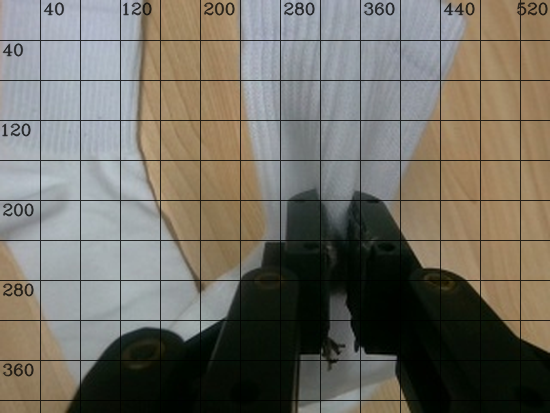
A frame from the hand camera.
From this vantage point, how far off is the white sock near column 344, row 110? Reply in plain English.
The camera sees the white sock near column 344, row 110 at a depth of 108 millimeters.
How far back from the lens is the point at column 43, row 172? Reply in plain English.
Measured from the camera, the point at column 43, row 172 is 207 millimeters away.
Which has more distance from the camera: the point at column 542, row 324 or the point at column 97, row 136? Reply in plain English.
Comparing the point at column 542, row 324 and the point at column 97, row 136, the more distant object is the point at column 542, row 324.
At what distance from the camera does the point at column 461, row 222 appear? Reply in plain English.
The estimated depth of the point at column 461, row 222 from the camera is 243 millimeters.
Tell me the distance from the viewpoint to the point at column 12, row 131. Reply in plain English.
In this image, the depth of the point at column 12, row 131 is roughly 205 millimeters.
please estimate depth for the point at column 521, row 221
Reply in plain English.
Measured from the camera, the point at column 521, row 221 is 249 millimeters away.
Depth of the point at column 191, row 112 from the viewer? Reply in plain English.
As far as I can tell, the point at column 191, row 112 is 220 millimeters from the camera.
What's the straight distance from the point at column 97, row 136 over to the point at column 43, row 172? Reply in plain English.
The distance separating the point at column 97, row 136 and the point at column 43, row 172 is roughly 33 millimeters.
